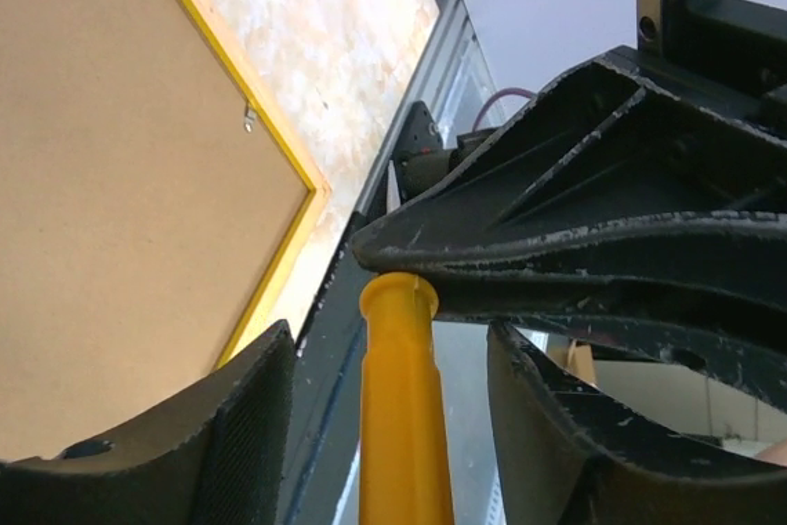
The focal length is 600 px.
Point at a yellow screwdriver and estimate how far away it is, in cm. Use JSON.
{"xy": [405, 502], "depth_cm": 10.3}
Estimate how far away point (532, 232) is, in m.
0.137
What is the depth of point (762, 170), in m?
0.114
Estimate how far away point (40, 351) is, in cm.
29.4
